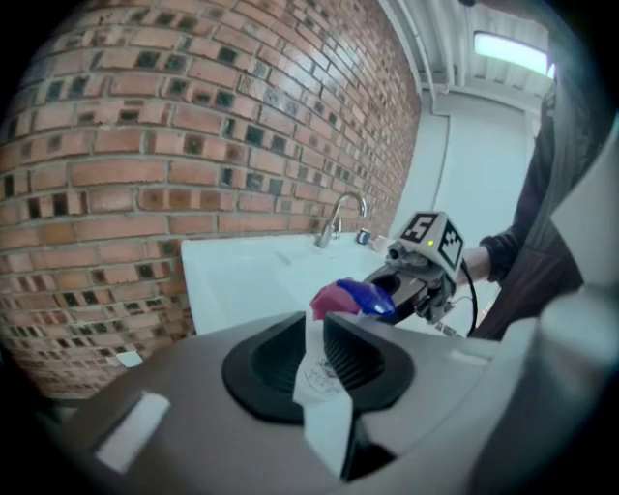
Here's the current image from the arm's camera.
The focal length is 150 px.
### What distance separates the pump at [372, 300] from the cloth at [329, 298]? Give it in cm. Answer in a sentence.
In the real scene, the pump at [372, 300] and the cloth at [329, 298] are separated by 5.0 cm, point to point.

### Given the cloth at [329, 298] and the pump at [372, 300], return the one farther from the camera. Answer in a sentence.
Out of the cloth at [329, 298] and the pump at [372, 300], the one further from the camera is the cloth.

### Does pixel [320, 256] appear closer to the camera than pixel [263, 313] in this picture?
No.

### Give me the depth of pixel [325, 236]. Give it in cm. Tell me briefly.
Looking through the camera, pixel [325, 236] is about 60.7 cm away.

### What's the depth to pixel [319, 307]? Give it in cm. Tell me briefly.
Pixel [319, 307] lies at roughly 17.0 cm from the camera.

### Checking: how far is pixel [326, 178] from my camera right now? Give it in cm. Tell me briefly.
The camera is separated from pixel [326, 178] by 56.5 cm.

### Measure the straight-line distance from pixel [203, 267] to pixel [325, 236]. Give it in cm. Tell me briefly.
The straight-line distance between pixel [203, 267] and pixel [325, 236] is 45.0 cm.

